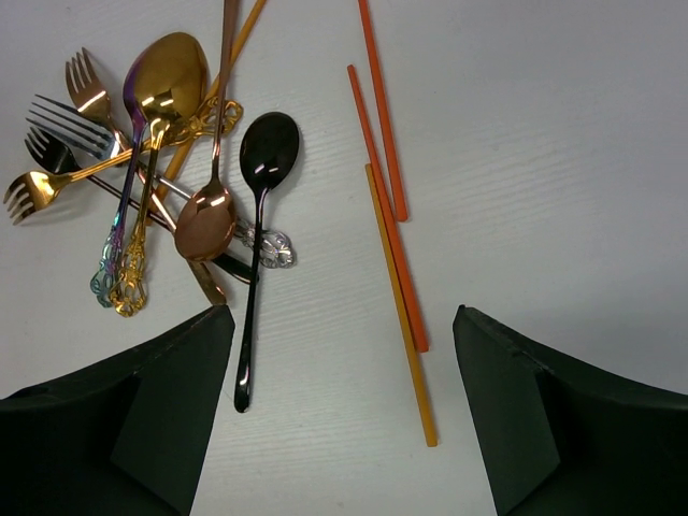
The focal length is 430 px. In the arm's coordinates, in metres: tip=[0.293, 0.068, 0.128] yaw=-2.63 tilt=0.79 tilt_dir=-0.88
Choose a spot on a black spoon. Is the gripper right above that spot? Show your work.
Black spoon: pixel (267, 156)
Spot straight below the gripper: (378, 273)
Error right in the picture ≈ -0.069 m
Error up in the picture ≈ 0.075 m
Picture right, in the arm's axes = (cos(yaw), sin(yaw)) = (cos(-2.63), sin(-2.63)) = (-0.872, -0.490)
Picture up, in the arm's axes = (-sin(yaw), cos(yaw)) = (0.490, -0.872)
Move = error right × picture right + error up × picture up = -0.069 × (-0.872, -0.490) + 0.075 × (0.490, -0.872) = (0.097, -0.032) m
Target = tip + move = (0.293, 0.068) + (0.097, -0.032) = (0.390, 0.036) m
Length of the move = √(0.097² + (-0.032)²) = 0.102 m
Lined up (within 0.02 m)? 0.102 ≥ 0.02, so no
